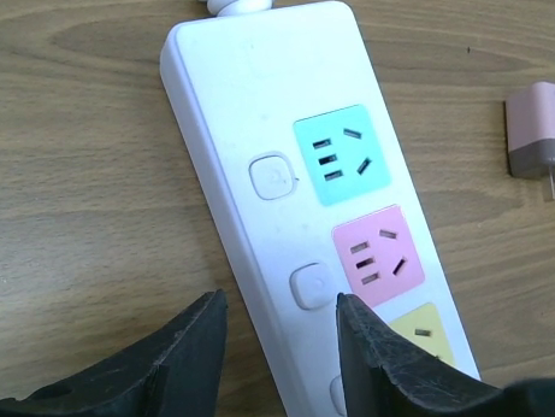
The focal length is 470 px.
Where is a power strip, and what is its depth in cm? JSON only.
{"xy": [278, 104], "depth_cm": 17.2}
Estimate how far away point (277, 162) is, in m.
0.17
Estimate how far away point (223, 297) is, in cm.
14.1
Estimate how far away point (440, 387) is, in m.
0.07
